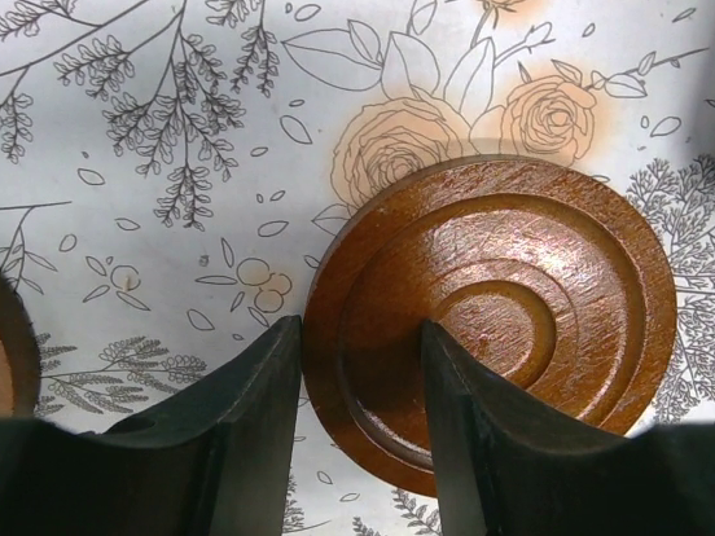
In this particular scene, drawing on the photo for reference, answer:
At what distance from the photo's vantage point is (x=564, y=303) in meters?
0.14

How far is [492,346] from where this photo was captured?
0.15 metres

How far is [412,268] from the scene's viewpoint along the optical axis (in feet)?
0.46

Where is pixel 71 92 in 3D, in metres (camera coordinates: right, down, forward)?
(-0.073, -0.045, 0.130)

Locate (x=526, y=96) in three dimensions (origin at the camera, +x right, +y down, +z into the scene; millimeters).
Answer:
(45, -46, 134)

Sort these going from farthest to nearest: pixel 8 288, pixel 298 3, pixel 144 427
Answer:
pixel 8 288 → pixel 298 3 → pixel 144 427

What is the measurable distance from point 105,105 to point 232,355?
78mm

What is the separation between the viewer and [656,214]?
14.6 centimetres

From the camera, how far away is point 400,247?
13.8 centimetres

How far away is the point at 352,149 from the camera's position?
13.7 centimetres

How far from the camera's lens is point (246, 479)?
7.5 cm

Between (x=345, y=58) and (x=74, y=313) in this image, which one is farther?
(x=74, y=313)

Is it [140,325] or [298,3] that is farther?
[140,325]

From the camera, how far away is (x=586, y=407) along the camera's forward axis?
0.509 feet

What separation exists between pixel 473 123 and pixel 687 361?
107 mm

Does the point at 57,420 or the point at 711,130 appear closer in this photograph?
the point at 711,130

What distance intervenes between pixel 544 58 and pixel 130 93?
10.7 centimetres

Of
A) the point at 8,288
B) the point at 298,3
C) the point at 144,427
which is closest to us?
the point at 144,427

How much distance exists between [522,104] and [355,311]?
7.2 centimetres

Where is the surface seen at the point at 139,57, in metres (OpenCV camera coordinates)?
(-0.055, -0.053, 0.128)

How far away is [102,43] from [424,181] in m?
0.09

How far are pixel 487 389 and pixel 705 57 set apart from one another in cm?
11.1

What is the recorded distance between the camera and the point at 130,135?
0.440ft
